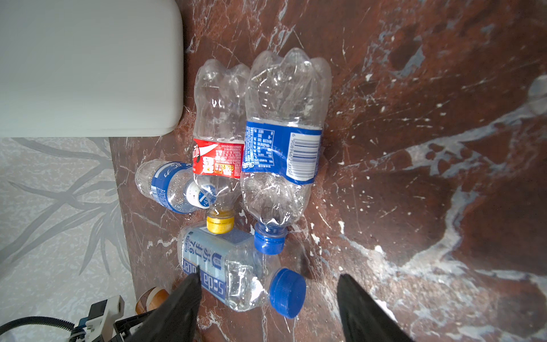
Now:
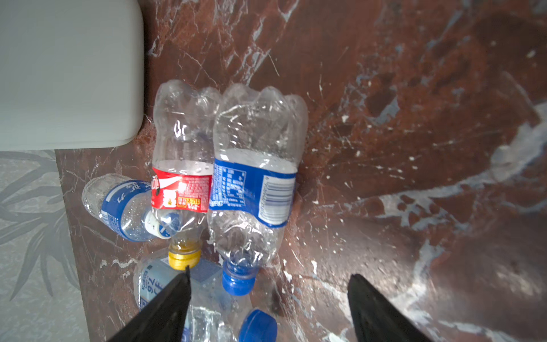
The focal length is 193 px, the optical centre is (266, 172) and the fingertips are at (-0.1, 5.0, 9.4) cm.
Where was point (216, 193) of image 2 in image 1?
[248, 154]
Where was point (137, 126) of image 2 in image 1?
[178, 116]
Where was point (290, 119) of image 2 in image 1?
[314, 77]
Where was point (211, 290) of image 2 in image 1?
[244, 249]
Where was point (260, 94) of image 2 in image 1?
[286, 56]
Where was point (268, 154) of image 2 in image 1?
[294, 113]
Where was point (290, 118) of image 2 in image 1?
[314, 76]
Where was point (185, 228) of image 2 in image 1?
[221, 194]
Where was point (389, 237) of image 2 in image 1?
[418, 189]
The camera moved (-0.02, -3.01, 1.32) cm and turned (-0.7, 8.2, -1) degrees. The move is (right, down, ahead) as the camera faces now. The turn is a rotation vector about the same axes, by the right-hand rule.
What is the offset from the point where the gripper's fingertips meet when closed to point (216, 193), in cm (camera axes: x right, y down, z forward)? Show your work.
Match in image 1: (248, 154)
Lens distortion: small
With the camera's turn undone = (248, 154) rotated by (0.7, -8.2, 1) degrees = (220, 151)
Shift in y = 151 − 193 = -42 px
Pixels from centre = 151 − 172 = -21 px
Depth = (focal length × move down − pixels from centre × move ahead) / shift = (193 × (-3.01) − (-21) × 1.32) / (-42) = (-580.93 − (-27.72)) / (-42) = -553.21 / (-42) = 13.2 cm
Right of the camera = (x − centre x) × depth / focal length = (216 − 266) × 13.2 / 193 = -3.4 cm
Down from the camera = (y − centre y) × depth / focal length = (193 − 172) × 13.2 / 193 = 1.4 cm
Offset = (right, down, depth) − fingertips = (-3.4, 1.4, 13.2) − (-0.1, 5.0, 9.4) = (-3.3, -3.6, 3.8) cm
Between the fingers? no
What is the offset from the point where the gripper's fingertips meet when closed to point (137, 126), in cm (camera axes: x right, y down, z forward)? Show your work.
Match in image 1: (178, 116)
Lens distortion: small
With the camera's turn undone = (178, 116) rotated by (0.7, -8.2, 1) degrees = (143, 107)
Shift in y = 107 − 126 = -19 px
Pixels from centre = 107 − 172 = -65 px
Depth = (focal length × move down − pixels from centre × move ahead) / shift = (193 × (-3.01) − (-65) × 1.32) / (-19) = (-580.93 − (-85.8)) / (-19) = -495.13 / (-19) = 26.1 cm
Right of the camera ≈ -17.4 cm
Down from the camera ≈ -5.8 cm
Offset = (right, down, depth) − fingertips = (-17.4, -5.8, 26.1) − (-0.1, 5.0, 9.4) = (-17.3, -10.8, 16.7) cm
Between the fingers? no
